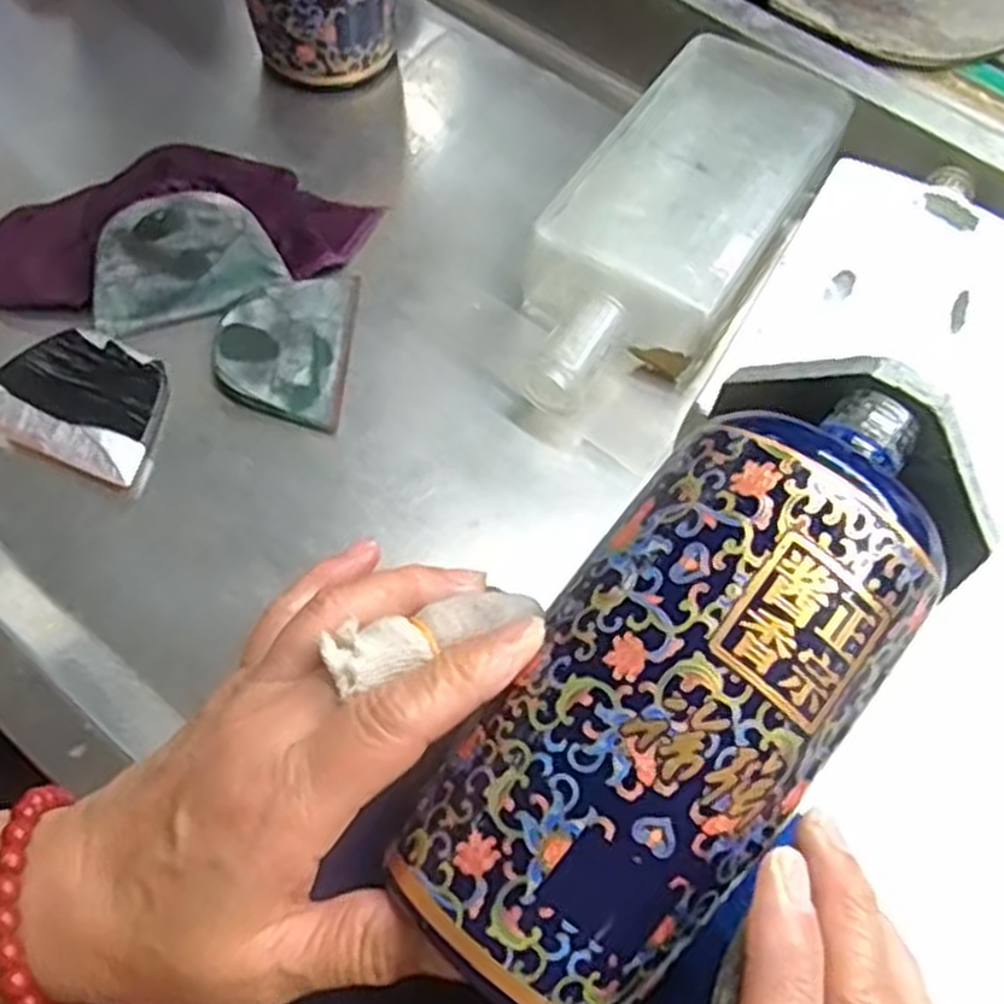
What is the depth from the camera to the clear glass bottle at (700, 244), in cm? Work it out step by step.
Opposite edges: (775, 58), (540, 410)
True span parallel to the image plane: about 19.8 cm
Apparent span = sqrt((775 - 540)^2 + (410 - 58)^2) = 423 px
Focal length: about 950 px
Depth = focal length * true span / apparent span = 950 * 19.8 / 423 = 44.5 cm
